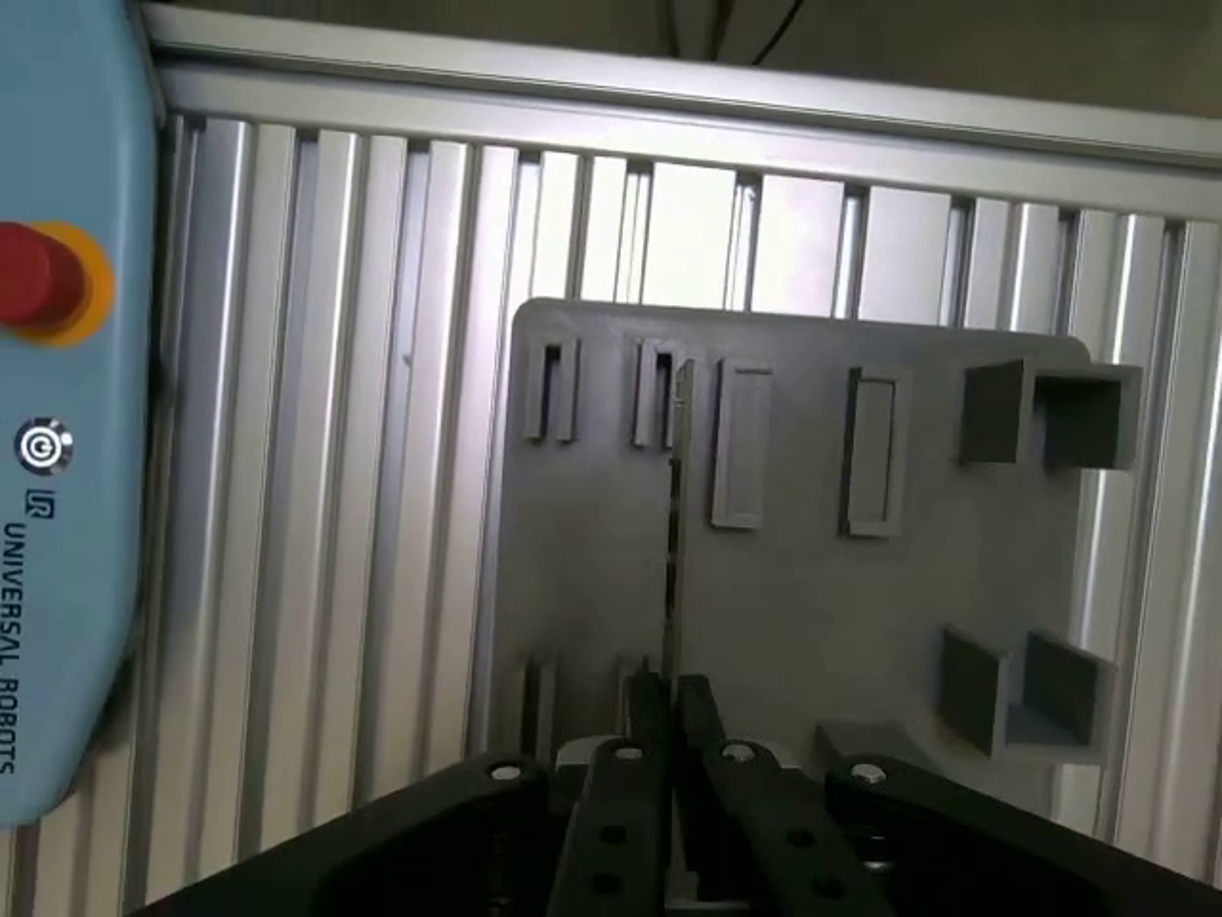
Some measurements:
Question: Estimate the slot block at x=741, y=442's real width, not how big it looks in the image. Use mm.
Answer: roughly 18 mm

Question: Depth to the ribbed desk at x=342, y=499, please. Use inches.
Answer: It's 11 in away.

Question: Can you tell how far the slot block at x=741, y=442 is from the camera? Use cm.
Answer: Somewhere near 26 cm.

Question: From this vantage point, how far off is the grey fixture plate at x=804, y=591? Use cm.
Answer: Depth: 27 cm.

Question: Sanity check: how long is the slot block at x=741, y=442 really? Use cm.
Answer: Probably 6 cm.

